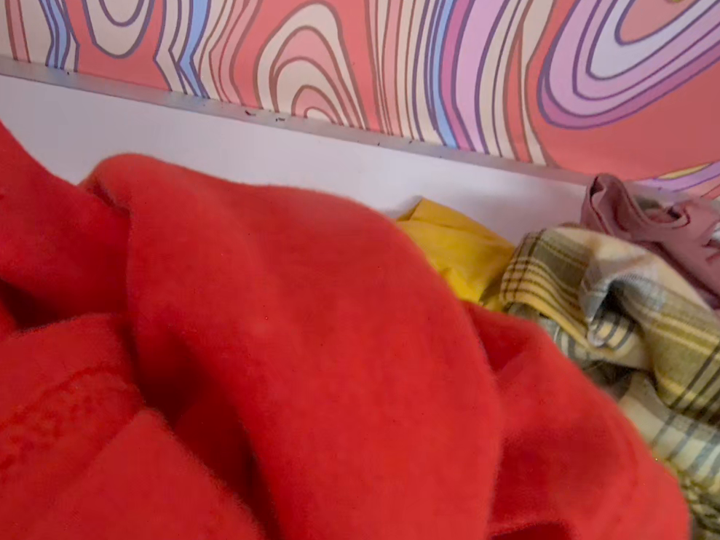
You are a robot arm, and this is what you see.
Camera-to-spot at (679,391) range? Use centimeters. Leave out the unit. 34.5
Range to the spot at (373,77)? Use centimeters. Leave out the unit. 52.5
What's the camera's distance to the spot at (287,68)? Use centimeters. Leave out the unit. 50.0
Please identify which of the spot at (424,140) and the spot at (20,64) is nearest the camera. spot at (20,64)
Work out how far the spot at (287,68) is from the spot at (592,124). Use centimeters. Leave out the unit. 34.7
